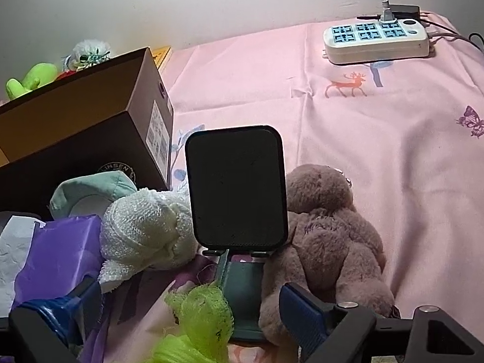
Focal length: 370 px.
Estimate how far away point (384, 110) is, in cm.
40.6
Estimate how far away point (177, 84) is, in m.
0.64
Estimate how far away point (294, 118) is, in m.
0.45
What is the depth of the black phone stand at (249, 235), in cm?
27.5
